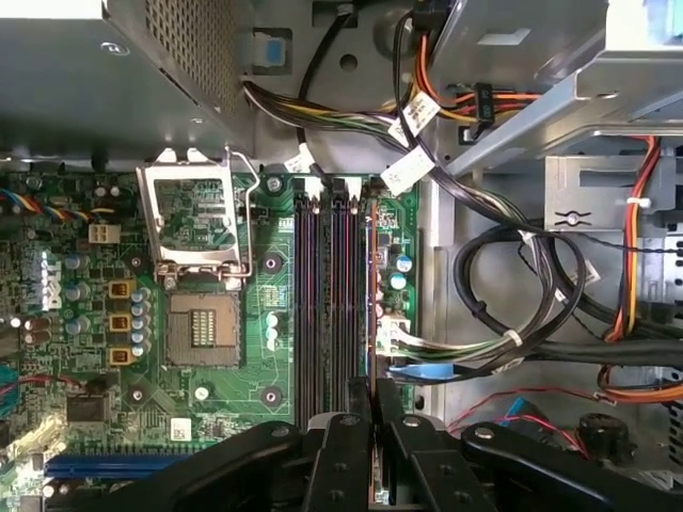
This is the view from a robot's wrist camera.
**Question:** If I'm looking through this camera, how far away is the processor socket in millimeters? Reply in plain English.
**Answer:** That's 234 millimetres.

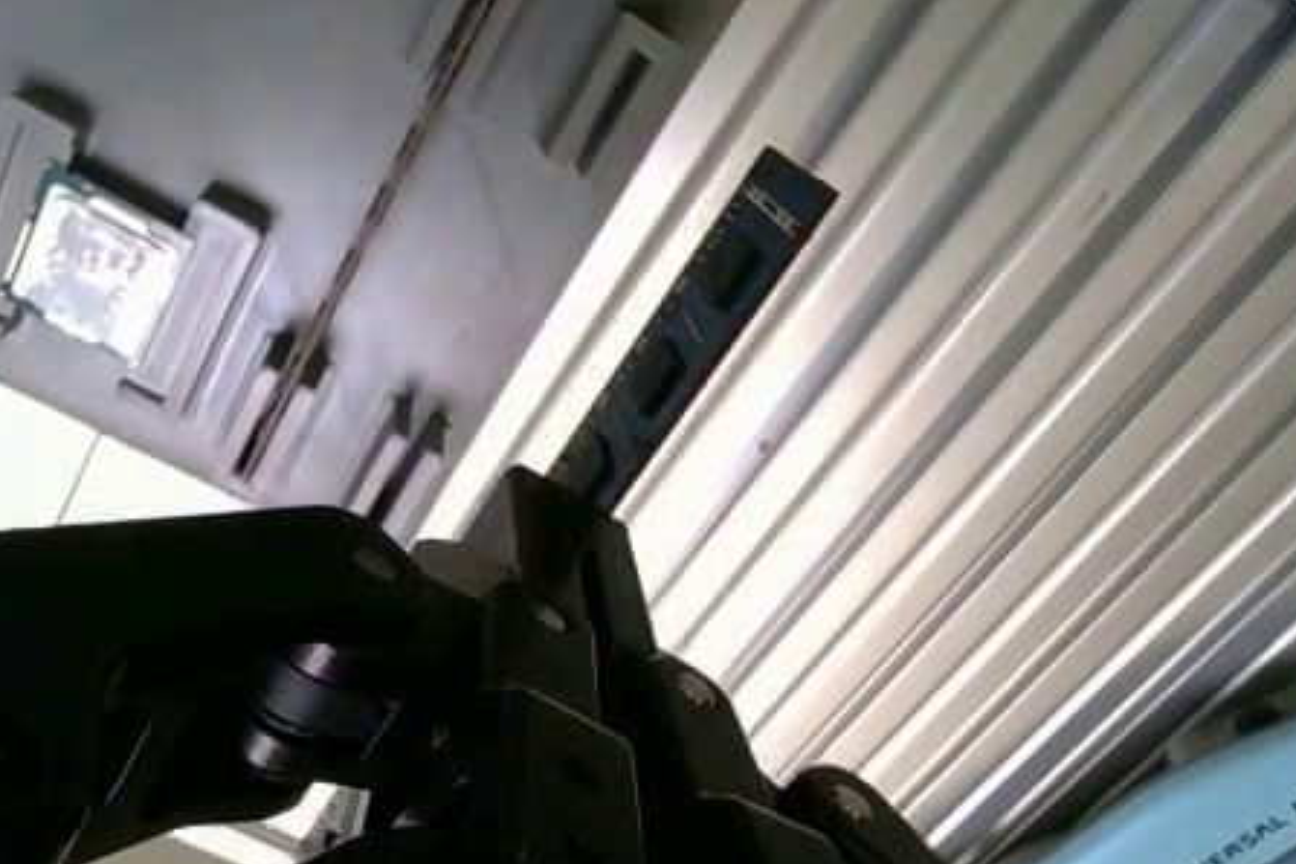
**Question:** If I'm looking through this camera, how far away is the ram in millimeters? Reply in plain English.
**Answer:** That's 141 millimetres.

